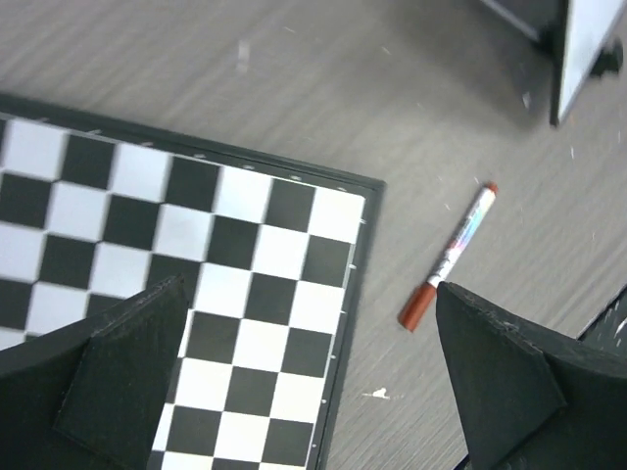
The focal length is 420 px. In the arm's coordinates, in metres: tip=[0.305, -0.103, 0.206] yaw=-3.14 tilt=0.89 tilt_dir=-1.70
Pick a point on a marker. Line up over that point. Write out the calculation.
Marker: at (422, 298)
Spot straight below the gripper: (277, 264)
Error right in the image ≈ 0.121 m
Error up in the image ≈ -0.030 m
Image right, in the arm's axes = (cos(yaw), sin(yaw)) = (cos(-3.14), sin(-3.14)) = (-1.000, -0.002)
Image up, in the arm's axes = (-sin(yaw), cos(yaw)) = (0.002, -1.000)
Move = error right × image right + error up × image up = 0.121 × (-1.000, -0.002) + (-0.030) × (0.002, -1.000) = (-0.121, 0.030) m
New position = tip + move = (0.305, -0.103) + (-0.121, 0.030) = (0.184, -0.073) m
Length of the move = √((-0.121)² + 0.030²) = 0.125 m
Lined up before the move (within 0.02 m)? 0.125 ≥ 0.02, so no
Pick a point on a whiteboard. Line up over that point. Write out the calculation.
Whiteboard: at (599, 23)
Spot straight below the gripper: (277, 264)
Error right in the image ≈ 0.227 m
Error up in the image ≈ 0.174 m
Image right, in the arm's axes = (cos(yaw), sin(yaw)) = (cos(-3.14), sin(-3.14)) = (-1.000, -0.002)
Image up, in the arm's axes = (-sin(yaw), cos(yaw)) = (0.002, -1.000)
Move = error right × image right + error up × image up = 0.227 × (-1.000, -0.002) + 0.174 × (0.002, -1.000) = (-0.227, -0.174) m
New position = tip + move = (0.305, -0.103) + (-0.227, -0.174) = (0.078, -0.277) m
Length of the move = √((-0.227)² + (-0.174)²) = 0.286 m
Lined up before the move (within 0.02 m)? 0.286 ≥ 0.02, so no
